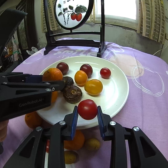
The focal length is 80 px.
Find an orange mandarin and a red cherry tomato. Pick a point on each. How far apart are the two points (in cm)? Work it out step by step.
Orange mandarin: pixel (52, 74), depth ≈ 13.6 cm
Red cherry tomato: pixel (87, 109), depth ≈ 10.1 cm
Difference across the image ≈ 8.4 cm
Depth difference = 13.6 - 10.1 = 3.5 cm
Total distance = √(difference across the image² + depth difference²) = √(8.4² + 3.5²) = 9.1 cm
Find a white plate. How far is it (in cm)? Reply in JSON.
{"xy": [115, 90], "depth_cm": 19.4}
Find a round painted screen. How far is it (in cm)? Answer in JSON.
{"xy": [74, 33], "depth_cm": 34.1}
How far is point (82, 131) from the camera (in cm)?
14.0
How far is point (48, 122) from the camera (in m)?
0.118
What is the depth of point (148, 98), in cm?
17.4
